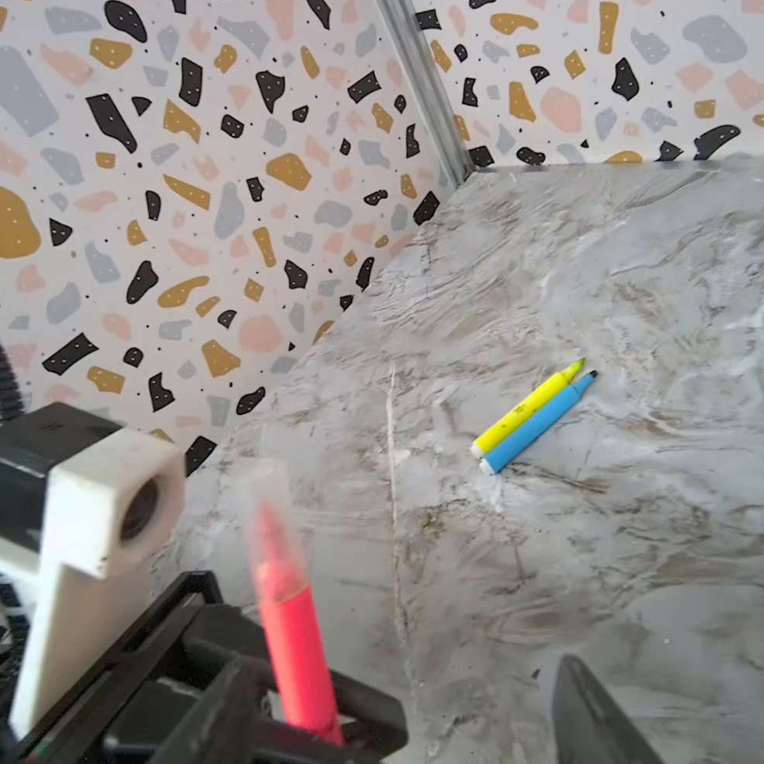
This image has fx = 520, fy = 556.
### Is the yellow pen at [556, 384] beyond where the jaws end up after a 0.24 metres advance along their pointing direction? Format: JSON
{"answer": true}

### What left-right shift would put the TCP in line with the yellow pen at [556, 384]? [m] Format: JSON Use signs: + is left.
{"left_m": -0.134}

